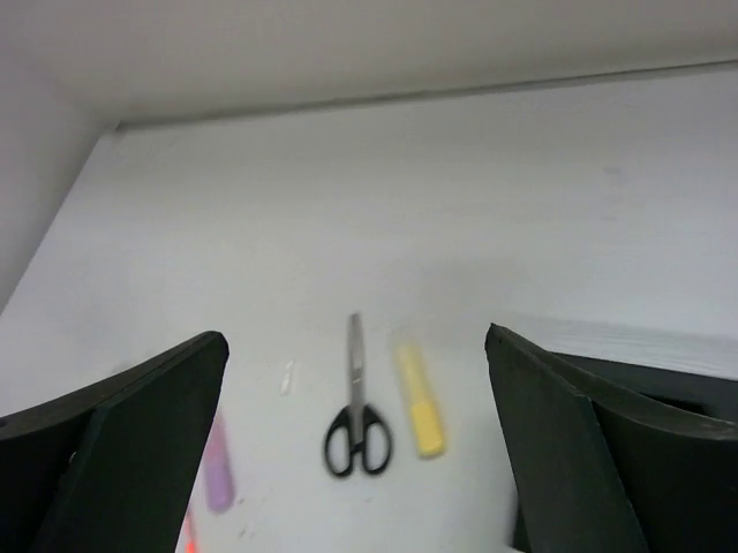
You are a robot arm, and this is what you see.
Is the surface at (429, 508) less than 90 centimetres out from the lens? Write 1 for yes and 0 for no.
1
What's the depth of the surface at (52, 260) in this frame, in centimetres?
71.7 centimetres
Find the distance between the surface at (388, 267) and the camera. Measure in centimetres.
48.4 centimetres
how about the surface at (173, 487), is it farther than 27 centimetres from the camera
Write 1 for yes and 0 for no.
0
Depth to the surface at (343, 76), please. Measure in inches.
23.6 inches
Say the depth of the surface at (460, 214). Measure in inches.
18.9 inches
